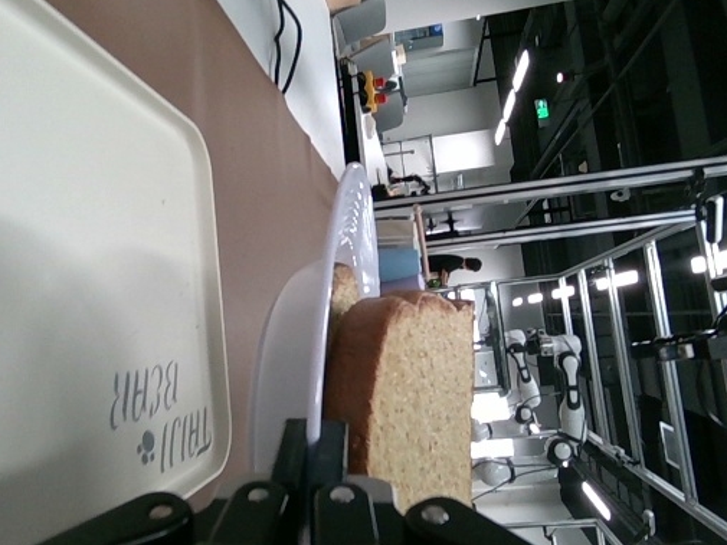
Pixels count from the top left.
Along the camera's viewing axis, the spot at pixel [376, 422] is seventeen centimetres out.
From where the picture was taken, the spot at pixel [183, 335] is about forty centimetres away.
The spot at pixel [340, 386] appears at a camera distance of seventeen centimetres.
